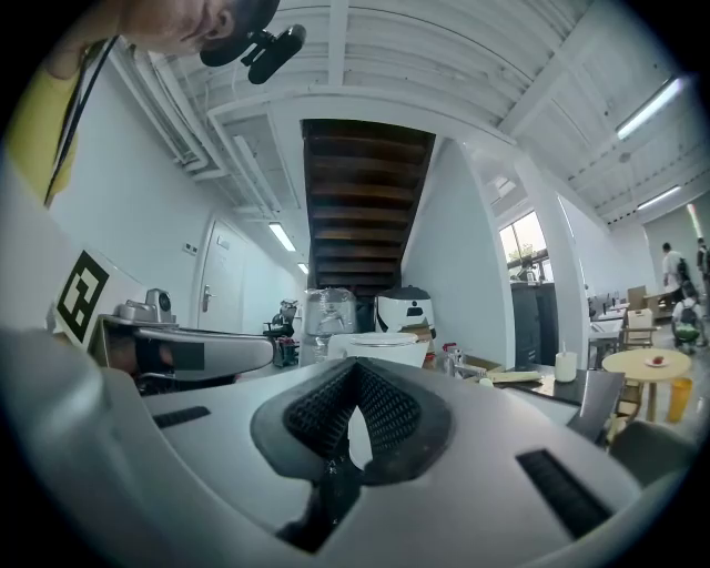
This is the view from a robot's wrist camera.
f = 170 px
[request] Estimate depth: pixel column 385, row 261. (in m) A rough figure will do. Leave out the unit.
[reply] 2.59
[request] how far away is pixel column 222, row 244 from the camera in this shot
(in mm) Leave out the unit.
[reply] 2059
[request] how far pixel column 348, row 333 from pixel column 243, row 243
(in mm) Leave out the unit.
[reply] 2550
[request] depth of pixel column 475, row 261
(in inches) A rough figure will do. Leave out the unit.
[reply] 45
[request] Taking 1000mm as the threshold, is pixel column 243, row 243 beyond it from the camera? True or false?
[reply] true
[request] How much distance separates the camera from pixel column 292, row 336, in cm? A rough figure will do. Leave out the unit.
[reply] 363
